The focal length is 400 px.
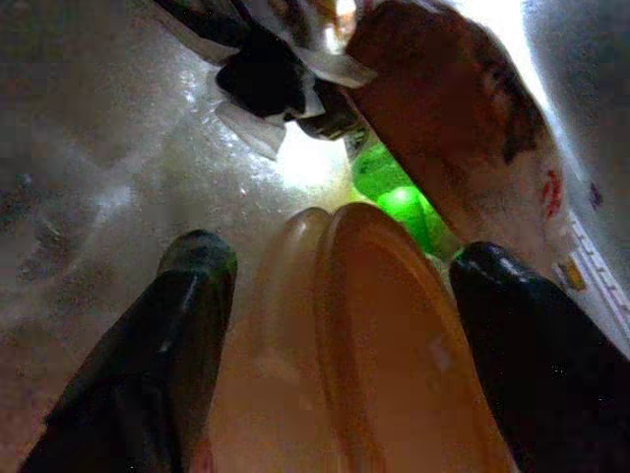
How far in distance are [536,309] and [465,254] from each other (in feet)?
0.094

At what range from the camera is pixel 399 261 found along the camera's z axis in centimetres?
18.2

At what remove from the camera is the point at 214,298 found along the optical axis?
0.078 metres

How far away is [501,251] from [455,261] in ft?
0.042

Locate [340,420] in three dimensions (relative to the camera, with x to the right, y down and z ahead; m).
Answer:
(0.005, 0.041, 0.089)

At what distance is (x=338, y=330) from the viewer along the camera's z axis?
10.0 centimetres

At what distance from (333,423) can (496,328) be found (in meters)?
0.042

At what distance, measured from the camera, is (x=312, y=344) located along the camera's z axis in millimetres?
103

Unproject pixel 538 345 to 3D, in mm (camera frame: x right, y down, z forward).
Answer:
(36, 18, 65)

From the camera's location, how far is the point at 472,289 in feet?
0.290

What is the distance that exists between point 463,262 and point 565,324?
3.1cm

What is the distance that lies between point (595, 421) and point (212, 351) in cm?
6.3

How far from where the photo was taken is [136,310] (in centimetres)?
6.6

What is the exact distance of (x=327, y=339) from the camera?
9.9cm

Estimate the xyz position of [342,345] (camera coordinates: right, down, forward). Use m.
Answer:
(0.006, 0.027, 0.098)

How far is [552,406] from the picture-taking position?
6.3 cm

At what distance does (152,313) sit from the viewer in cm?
6.5
